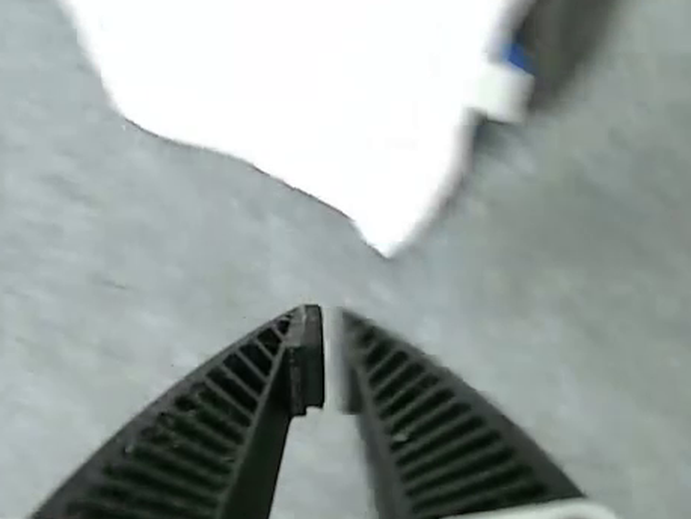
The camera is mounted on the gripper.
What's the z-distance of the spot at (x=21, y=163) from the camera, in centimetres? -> Roughly 23.2 centimetres.
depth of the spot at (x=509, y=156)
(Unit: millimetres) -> Roughly 214 millimetres.
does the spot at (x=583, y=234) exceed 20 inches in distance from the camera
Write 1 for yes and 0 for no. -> 0
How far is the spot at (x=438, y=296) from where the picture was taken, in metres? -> Roughly 0.225 metres.
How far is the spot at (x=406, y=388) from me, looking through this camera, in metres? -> Roughly 0.107 metres.
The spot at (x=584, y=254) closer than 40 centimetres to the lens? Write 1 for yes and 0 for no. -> 1
